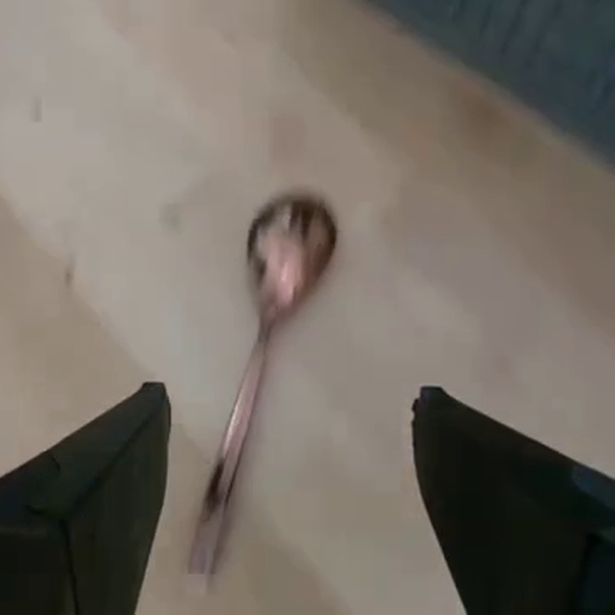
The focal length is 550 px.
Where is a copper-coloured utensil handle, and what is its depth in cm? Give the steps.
Position in the image: (216, 497)
Edge pixels: (198, 573), (262, 324)
Apparent span = √((262 - 198)² + (573 - 324)²) = 257 px
True span ≈ 9.7 cm
Depth = focal length · true span / apparent span = 550 · 9.7 / 257 = 20.8 cm
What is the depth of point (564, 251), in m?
0.219
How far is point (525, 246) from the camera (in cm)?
22.1
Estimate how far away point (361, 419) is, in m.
0.211
